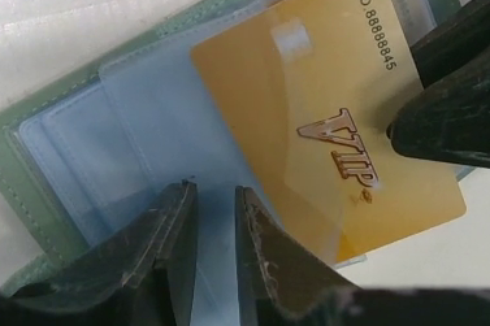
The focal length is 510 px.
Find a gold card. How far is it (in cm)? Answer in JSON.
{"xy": [309, 79], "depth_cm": 14.4}
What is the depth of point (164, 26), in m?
0.15
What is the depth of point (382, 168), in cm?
15.3
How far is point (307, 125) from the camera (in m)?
0.15
